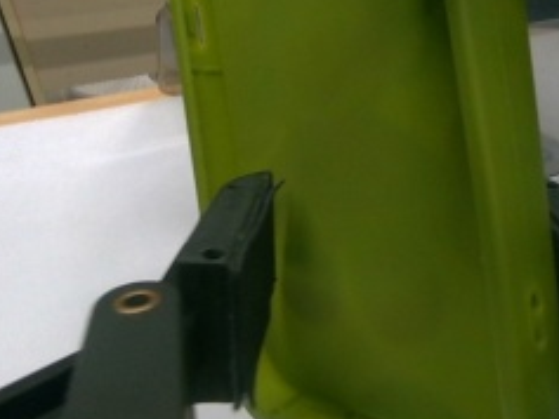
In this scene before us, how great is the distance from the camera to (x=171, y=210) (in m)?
0.300

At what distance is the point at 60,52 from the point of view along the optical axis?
1.362 meters

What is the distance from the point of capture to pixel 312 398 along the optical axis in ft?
0.346

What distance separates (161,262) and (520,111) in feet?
0.718

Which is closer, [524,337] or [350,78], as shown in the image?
[524,337]

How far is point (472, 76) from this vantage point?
62 mm

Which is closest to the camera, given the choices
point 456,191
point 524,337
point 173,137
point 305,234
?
point 524,337

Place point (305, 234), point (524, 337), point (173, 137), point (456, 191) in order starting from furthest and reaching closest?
point (173, 137) → point (305, 234) → point (456, 191) → point (524, 337)

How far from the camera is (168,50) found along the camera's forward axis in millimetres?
390

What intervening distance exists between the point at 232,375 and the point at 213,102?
0.067 m

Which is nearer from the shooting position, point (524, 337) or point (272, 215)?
point (524, 337)

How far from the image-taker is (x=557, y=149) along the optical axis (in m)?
0.281

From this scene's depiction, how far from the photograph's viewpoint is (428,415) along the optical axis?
87 mm

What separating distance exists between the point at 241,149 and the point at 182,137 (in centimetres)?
27.3

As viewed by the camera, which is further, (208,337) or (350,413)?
(350,413)

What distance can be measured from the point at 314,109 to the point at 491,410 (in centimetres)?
6.2

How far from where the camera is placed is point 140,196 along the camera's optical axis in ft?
1.040

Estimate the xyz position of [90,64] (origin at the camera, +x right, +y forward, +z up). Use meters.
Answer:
(-0.498, 1.402, 0.389)

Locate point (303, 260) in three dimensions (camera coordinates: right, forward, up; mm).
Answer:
(5, 113, -11)

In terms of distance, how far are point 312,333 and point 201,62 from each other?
64mm

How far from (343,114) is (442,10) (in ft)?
0.088

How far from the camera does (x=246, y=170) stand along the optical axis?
12.1 cm

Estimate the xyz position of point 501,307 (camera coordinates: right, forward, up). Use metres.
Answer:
(0.027, 0.061, -0.012)
